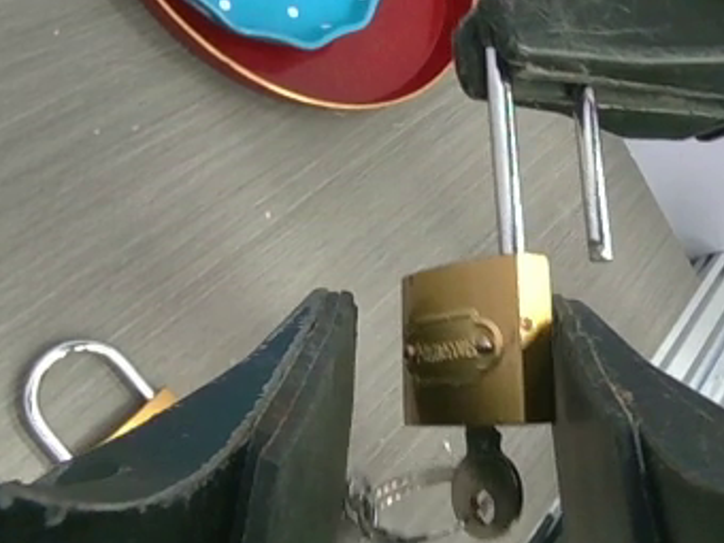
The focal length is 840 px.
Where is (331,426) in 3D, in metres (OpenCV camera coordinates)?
(-0.004, 0.021, 0.118)

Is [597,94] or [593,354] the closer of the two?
[593,354]

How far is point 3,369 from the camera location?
16.53 inches

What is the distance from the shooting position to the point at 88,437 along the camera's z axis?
1.428ft

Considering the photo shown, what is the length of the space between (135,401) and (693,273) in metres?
0.554

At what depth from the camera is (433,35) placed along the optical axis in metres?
0.627

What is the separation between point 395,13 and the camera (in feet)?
1.999

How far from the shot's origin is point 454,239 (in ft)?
1.991

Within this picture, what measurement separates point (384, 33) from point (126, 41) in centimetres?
19.0

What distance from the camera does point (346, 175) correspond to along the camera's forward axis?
0.560 metres

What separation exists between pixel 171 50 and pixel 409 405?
16.13 inches

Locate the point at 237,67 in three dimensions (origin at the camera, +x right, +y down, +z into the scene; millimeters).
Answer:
(-72, -120, 495)

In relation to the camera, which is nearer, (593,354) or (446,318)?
(593,354)

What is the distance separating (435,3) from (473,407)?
55.6 cm

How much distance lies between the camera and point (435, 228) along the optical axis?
0.597 m

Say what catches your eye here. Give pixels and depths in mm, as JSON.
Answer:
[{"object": "key", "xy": [484, 484], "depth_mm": 136}, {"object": "brass padlock", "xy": [473, 343], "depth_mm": 134}]

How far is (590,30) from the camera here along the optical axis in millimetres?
140
